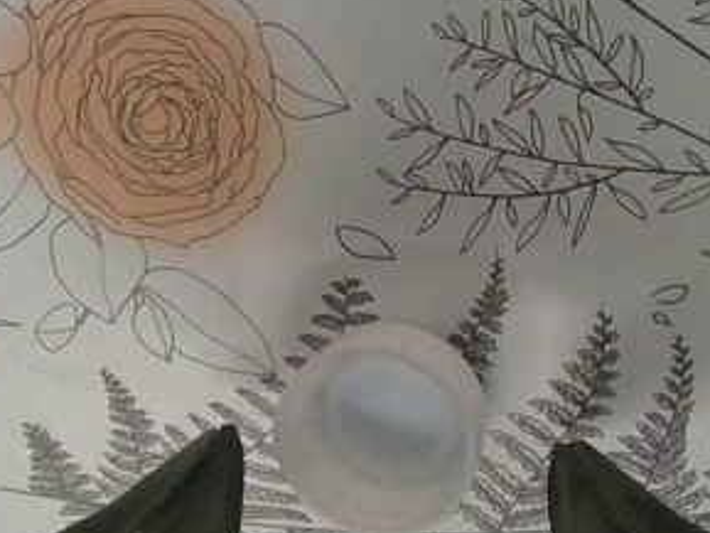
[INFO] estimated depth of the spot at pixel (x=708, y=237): 138 millimeters
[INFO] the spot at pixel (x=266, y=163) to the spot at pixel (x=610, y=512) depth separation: 38 millimeters
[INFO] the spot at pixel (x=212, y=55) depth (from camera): 138 millimeters
